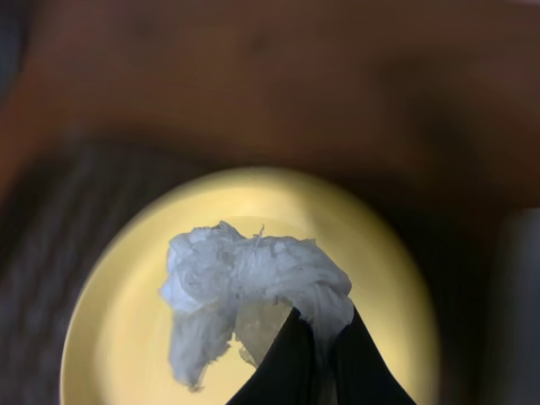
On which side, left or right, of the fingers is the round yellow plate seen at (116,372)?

left

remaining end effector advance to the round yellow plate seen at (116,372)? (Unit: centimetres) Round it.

roughly 8 cm

